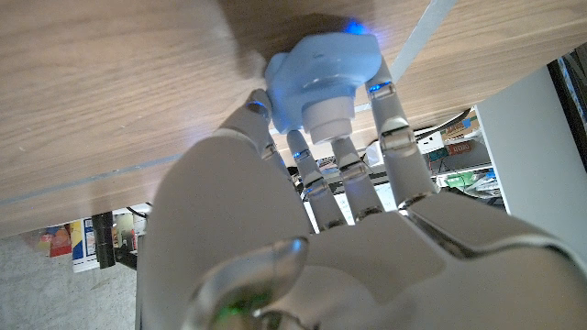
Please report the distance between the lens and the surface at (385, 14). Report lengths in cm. 11.7
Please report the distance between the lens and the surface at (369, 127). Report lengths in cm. 33.7
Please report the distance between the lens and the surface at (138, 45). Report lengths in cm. 10.1
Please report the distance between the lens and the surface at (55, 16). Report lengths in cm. 8.1
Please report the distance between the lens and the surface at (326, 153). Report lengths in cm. 46.3
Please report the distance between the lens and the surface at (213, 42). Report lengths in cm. 11.0
